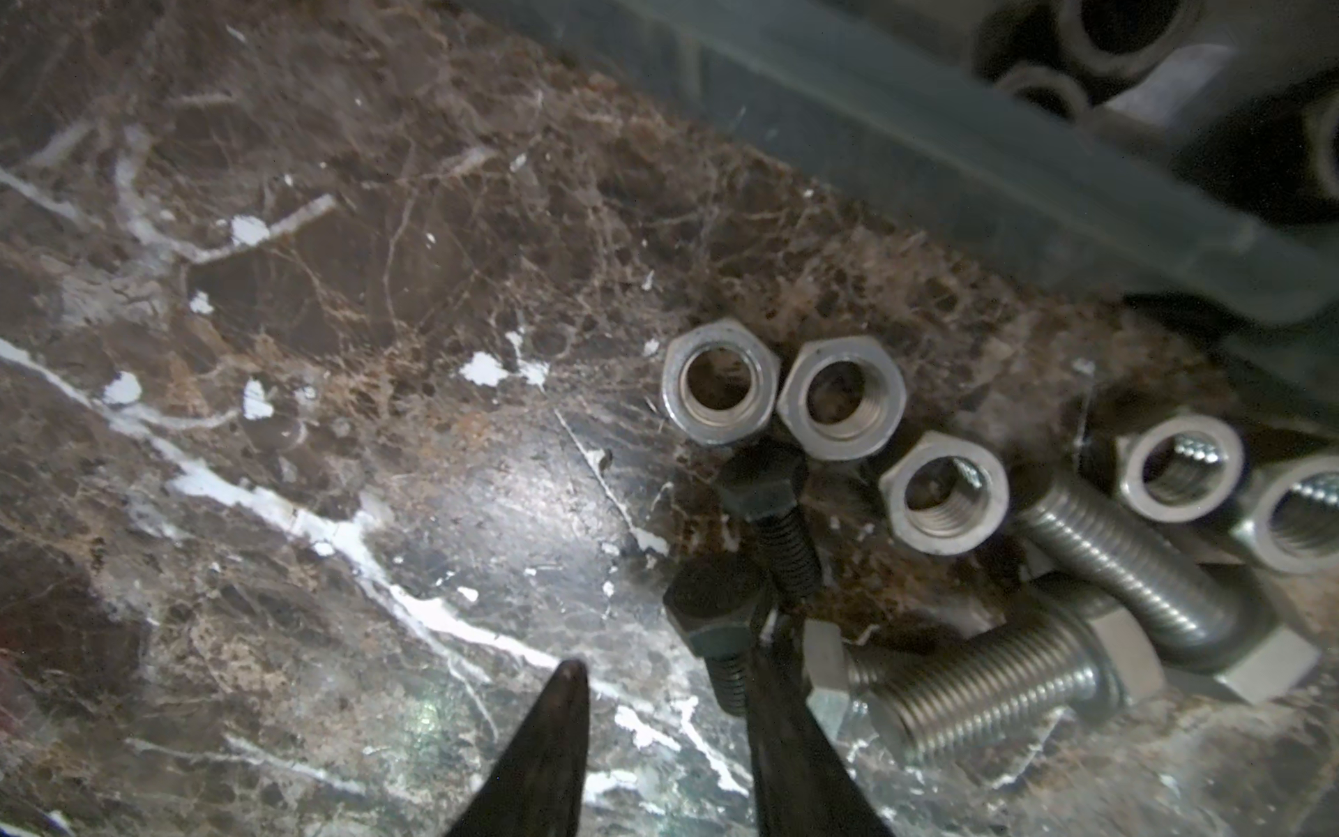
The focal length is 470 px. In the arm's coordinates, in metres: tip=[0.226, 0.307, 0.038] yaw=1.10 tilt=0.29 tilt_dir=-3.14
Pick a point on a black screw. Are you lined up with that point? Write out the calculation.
Black screw: at (714, 616)
Where the gripper would land: (679, 601)
Offset right in the image ≈ 0.010 m
Offset up in the image ≈ 0.009 m (as if seen from straight overhead; perspective puts the point's pixel below the landing spot)
Image right, in the arm's axes = (cos(yaw), sin(yaw)) = (cos(1.10), sin(1.10)) = (0.454, 0.891)
Image up, in the arm's axes = (-sin(yaw), cos(yaw)) = (-0.891, 0.454)
Move = offset right · image right + offset up · image up = 0.010 · (0.454, 0.891) + 0.009 · (-0.891, 0.454) = (-0.003, 0.013) m
Target = tip + move = (0.226, 0.307) + (-0.003, 0.013) = (0.223, 0.320) m
Length of the move = √((-0.003)² + 0.013²) = 0.013 m
Lined up (within 0.02 m)? 0.013 < 0.02, so yes
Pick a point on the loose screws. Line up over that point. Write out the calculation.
Loose screws: at (1116, 550)
Where the gripper would land: (679, 601)
Offset right in the image ≈ 0.087 m
Offset up in the image ≈ 0.024 m
Image right, in the arm's axes = (cos(yaw), sin(yaw)) = (cos(1.10), sin(1.10)) = (0.454, 0.891)
Image up, in the arm's axes = (-sin(yaw), cos(yaw)) = (-0.891, 0.454)
Move = offset right · image right + offset up · image up = 0.087 · (0.454, 0.891) + 0.024 · (-0.891, 0.454) = (0.018, 0.088) m
Target = tip + move = (0.226, 0.307) + (0.018, 0.088) = (0.244, 0.395) m
Length of the move = √(0.018² + 0.088²) = 0.090 m
Already lined up (within 0.02 m)? 0.090 ≥ 0.02, so no
